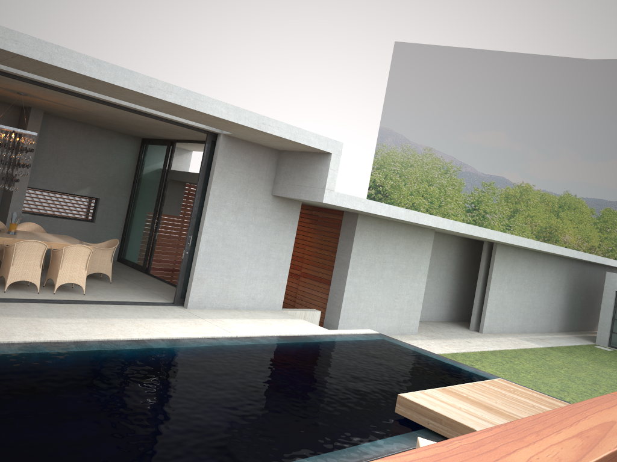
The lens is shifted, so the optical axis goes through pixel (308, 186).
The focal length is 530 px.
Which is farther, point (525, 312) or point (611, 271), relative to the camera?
point (611, 271)

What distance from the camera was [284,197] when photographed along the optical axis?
36.1 ft

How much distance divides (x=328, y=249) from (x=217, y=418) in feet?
28.0

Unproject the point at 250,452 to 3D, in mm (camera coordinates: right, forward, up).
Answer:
(-487, 4511, -2254)

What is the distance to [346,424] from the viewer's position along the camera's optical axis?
218 inches

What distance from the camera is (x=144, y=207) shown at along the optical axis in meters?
13.2

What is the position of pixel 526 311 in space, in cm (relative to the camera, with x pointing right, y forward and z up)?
(791, 1934, -457)

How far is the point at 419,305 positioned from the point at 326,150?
699 cm

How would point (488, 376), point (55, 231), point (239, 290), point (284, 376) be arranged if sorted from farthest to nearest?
point (55, 231)
point (239, 290)
point (488, 376)
point (284, 376)

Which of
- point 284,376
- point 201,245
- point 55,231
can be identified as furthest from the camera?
point 55,231

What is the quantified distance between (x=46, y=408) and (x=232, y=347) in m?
3.31

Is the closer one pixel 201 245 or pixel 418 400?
pixel 418 400

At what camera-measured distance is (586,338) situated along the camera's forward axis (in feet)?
69.9

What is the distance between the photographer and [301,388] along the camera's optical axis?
6409 millimetres

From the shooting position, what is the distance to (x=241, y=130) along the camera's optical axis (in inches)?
352

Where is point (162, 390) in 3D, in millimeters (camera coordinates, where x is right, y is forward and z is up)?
(-1515, 5520, -2122)

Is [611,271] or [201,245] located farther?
[611,271]

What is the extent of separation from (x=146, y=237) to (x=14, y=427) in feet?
29.0

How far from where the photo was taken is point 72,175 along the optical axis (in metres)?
12.8

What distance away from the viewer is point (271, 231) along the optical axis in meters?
10.8

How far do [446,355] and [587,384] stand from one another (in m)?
3.32

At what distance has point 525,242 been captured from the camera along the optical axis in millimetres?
15451

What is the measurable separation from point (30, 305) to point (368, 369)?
200 inches
